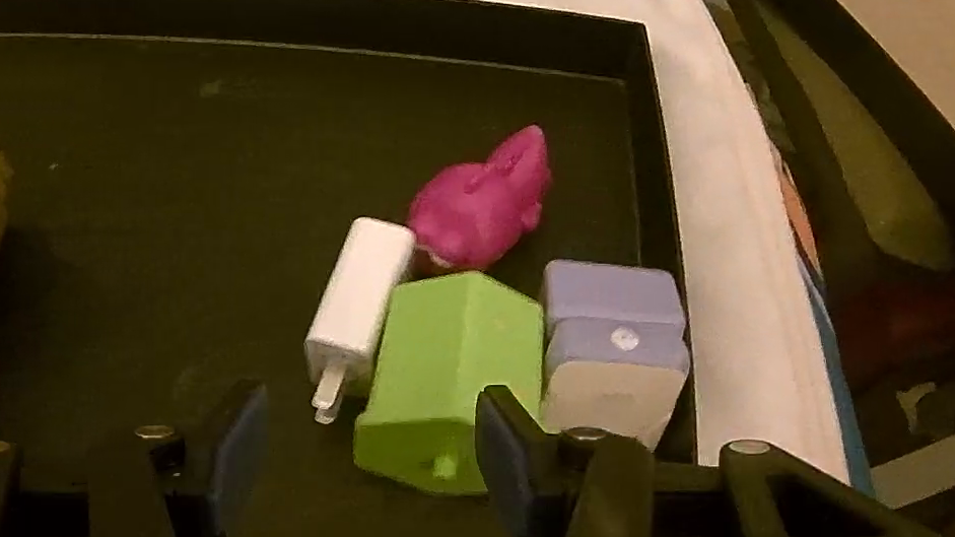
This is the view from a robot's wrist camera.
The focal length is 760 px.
If the black tray near (195, 140) is the reference, is the green block near (465, 333) farther from the camera or closer?
closer

In this gripper camera view, is the magenta toy near (471, 213) too wide to fit between fingers that open to 1.4 centimeters? Write 1 for yes and 0 for no.
1

Horizontally in the photo, is the path from the black tray near (195, 140) to the green block near (465, 333) to the right or to the left?
right

Tell me whether the green block near (465, 333) needs to go down or up in the image to reach the black tray near (195, 140).
up

If the robot picked up the magenta toy near (471, 213), which horizontal direction would it need to carry it to reach the black tray near (195, 140)?
left

In the image, should the magenta toy near (471, 213) move up or down to reach the green block near (465, 333)?
down

